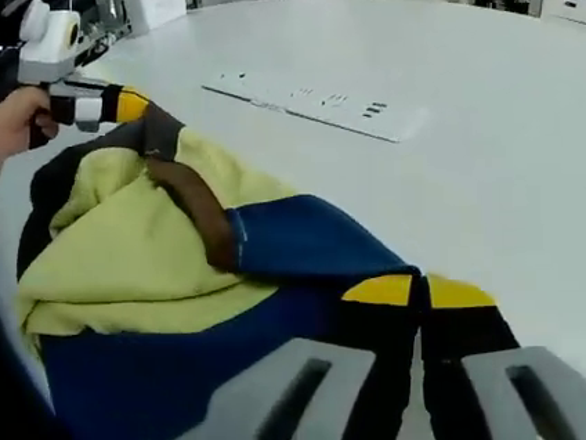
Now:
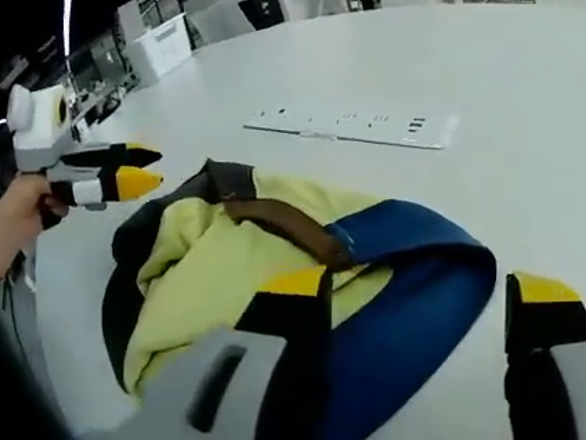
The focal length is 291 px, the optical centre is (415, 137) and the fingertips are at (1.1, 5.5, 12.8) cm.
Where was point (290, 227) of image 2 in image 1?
[194, 204]
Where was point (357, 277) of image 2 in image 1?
[240, 281]
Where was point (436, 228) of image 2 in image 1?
[340, 245]
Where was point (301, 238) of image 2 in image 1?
[199, 220]
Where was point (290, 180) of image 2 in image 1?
[212, 148]
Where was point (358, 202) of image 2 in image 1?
[271, 191]
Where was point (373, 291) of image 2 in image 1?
[253, 300]
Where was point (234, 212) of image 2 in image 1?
[153, 172]
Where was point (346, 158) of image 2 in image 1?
[289, 134]
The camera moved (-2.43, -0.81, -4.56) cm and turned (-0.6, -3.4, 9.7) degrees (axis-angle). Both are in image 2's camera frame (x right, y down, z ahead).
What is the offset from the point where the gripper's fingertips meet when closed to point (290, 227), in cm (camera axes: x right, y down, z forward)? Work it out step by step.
In image 1: (194, 204)
Lens distortion: too large to triangulate
Depth by eye ≈ 19.4 cm
Right of the camera ≈ -9.2 cm
Down from the camera ≈ 6.6 cm
Offset = (right, down, depth) - fingertips = (-9.2, 6.6, 19.4) - (1.1, 5.5, 12.8) = (-10.3, 1.1, 6.6) cm
Between the fingers? no
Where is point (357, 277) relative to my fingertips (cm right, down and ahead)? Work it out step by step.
In image 1: (240, 281)
Lens distortion: too large to triangulate
Depth by eye ≈ 16.0 cm
Right of the camera ≈ -3.5 cm
Down from the camera ≈ 8.5 cm
Offset = (right, down, depth) - fingertips = (-3.5, 8.5, 16.0) - (1.1, 5.5, 12.8) = (-4.6, 3.0, 3.2) cm
Between the fingers? no
